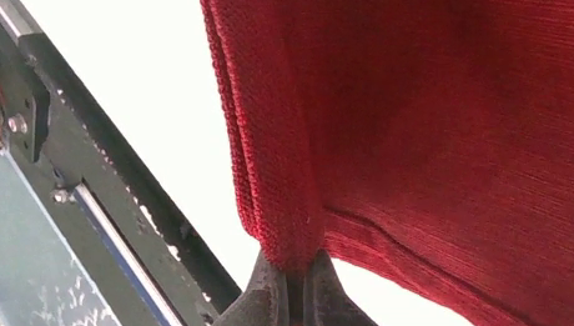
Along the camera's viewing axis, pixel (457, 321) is 168 millimetres out.
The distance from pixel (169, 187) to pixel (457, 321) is 161 millimetres.
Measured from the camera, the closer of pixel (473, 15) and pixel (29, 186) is pixel (473, 15).
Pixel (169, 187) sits 274 millimetres from the camera.
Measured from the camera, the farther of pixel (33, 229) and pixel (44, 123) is pixel (33, 229).
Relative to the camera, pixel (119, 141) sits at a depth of 308 millimetres.
